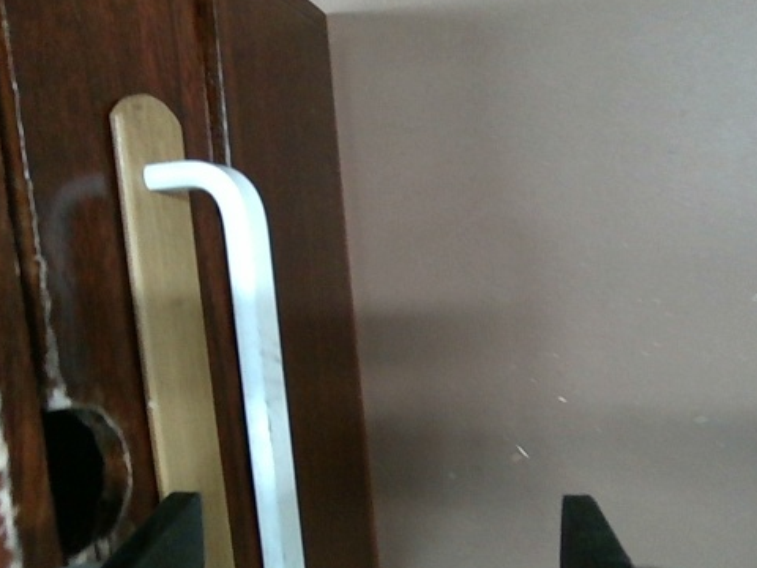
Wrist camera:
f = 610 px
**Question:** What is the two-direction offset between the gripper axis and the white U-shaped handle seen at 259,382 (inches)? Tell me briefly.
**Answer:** Move 1.4 in to the left and 1.4 in up.

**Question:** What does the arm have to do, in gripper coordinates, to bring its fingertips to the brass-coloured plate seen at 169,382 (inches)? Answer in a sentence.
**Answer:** It's 2.5 in to the left, 1.4 in up and 0.7 in forward in the gripper's frame.

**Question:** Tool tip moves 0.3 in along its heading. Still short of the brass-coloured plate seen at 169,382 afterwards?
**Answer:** Yes.

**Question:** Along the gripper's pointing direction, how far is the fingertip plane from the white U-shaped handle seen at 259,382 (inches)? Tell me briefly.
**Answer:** I'd say 0.5 in.

